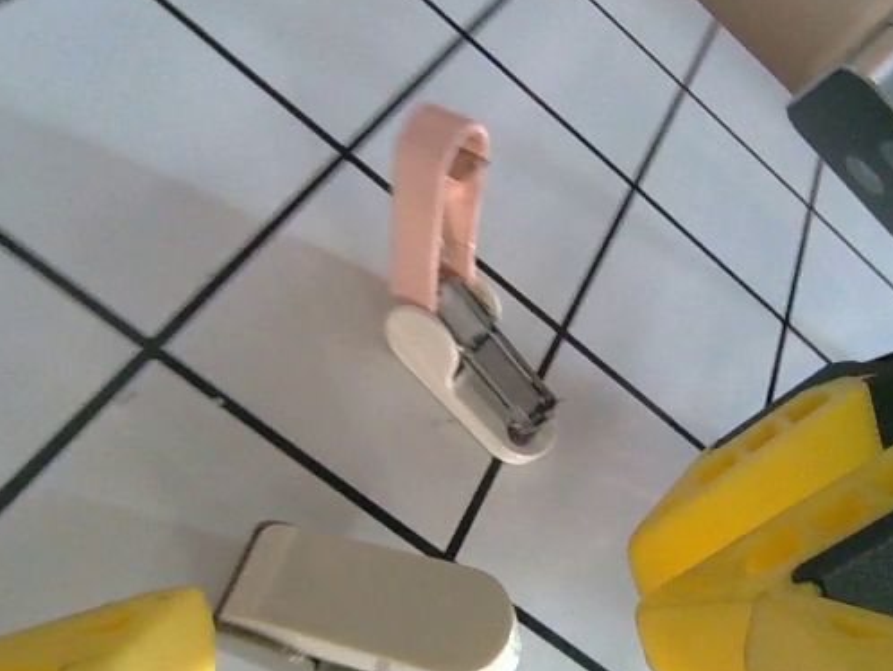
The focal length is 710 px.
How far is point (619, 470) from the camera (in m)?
0.251
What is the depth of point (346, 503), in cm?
19.7
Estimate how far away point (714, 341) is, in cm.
30.7
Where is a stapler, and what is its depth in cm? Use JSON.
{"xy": [404, 632], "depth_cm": 14.4}
